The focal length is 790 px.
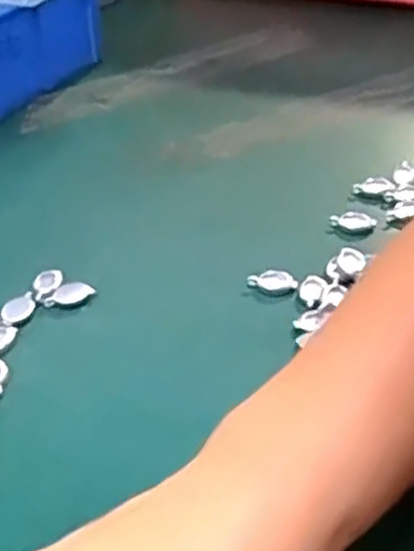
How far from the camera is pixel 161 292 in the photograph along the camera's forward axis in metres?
0.390

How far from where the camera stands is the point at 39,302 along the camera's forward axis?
37.9 centimetres

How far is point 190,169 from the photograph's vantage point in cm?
47.0

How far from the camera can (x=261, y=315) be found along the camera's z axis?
1.225ft

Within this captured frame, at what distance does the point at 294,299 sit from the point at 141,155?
0.516 ft

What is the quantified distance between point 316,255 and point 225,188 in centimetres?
7.7

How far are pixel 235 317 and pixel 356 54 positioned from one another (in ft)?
0.927

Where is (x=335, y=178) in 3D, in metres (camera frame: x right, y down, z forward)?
(0.072, -0.054, 0.454)

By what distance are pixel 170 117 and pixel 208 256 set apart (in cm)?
13.7

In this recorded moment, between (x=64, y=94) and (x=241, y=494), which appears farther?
(x=64, y=94)

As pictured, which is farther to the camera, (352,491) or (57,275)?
(57,275)

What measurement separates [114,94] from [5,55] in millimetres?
75

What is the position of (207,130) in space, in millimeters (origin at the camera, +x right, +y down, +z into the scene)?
(0, -90, 501)

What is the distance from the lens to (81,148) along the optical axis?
48.7cm

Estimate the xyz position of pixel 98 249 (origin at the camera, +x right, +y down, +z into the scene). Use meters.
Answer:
(-0.056, -0.014, 0.413)

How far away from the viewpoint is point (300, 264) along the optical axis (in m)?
0.395

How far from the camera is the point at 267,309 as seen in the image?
0.376m

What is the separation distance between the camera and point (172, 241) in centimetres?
42.2

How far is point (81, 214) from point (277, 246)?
0.111 metres

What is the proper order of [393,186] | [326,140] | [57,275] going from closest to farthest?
[57,275], [393,186], [326,140]

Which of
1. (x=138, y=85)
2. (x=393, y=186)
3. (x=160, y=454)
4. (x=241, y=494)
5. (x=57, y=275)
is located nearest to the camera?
(x=241, y=494)

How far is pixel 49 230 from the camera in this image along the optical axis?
42.8cm

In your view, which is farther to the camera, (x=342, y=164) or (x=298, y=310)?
(x=342, y=164)
